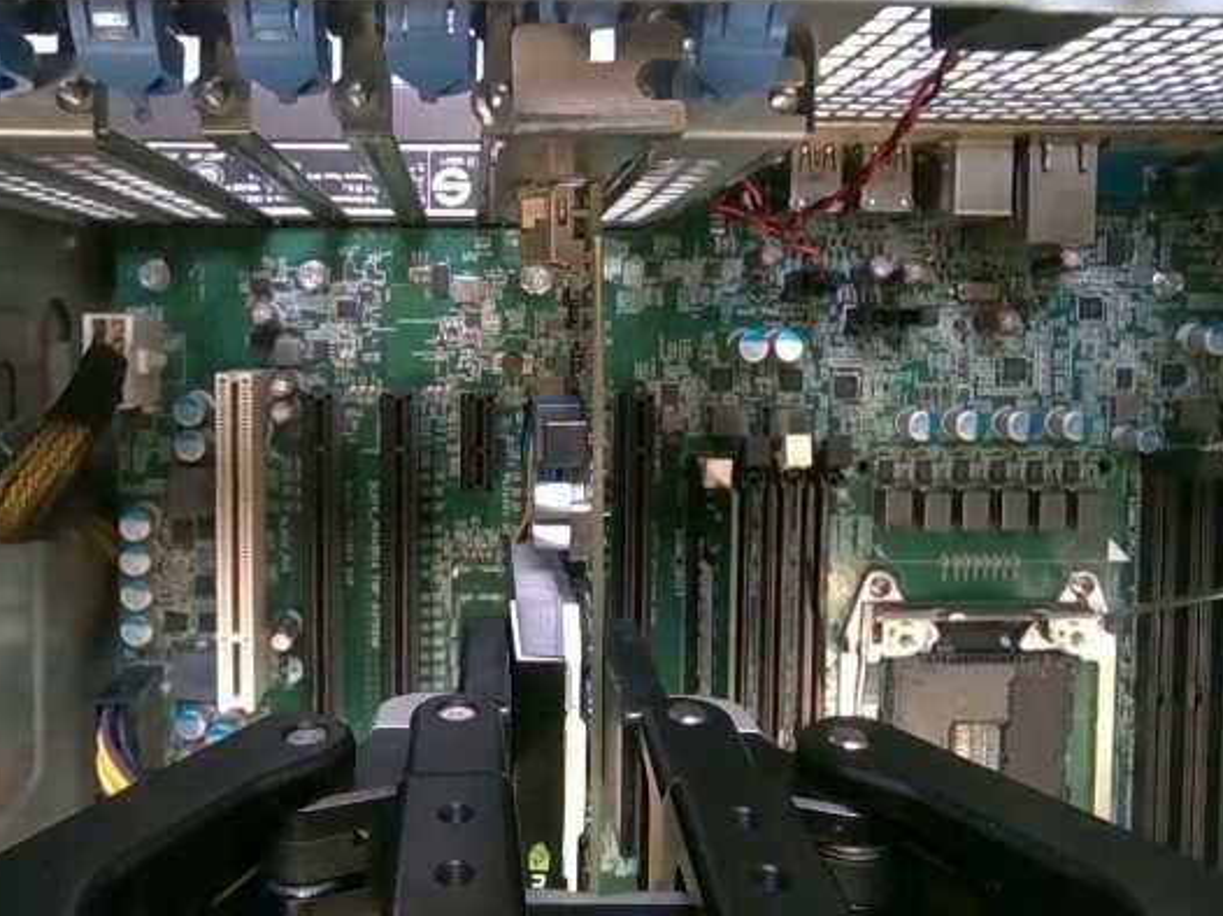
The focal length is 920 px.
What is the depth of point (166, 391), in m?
0.24
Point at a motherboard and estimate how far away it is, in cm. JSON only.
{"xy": [880, 445], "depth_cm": 24.4}
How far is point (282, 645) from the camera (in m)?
0.23
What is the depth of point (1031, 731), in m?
0.24
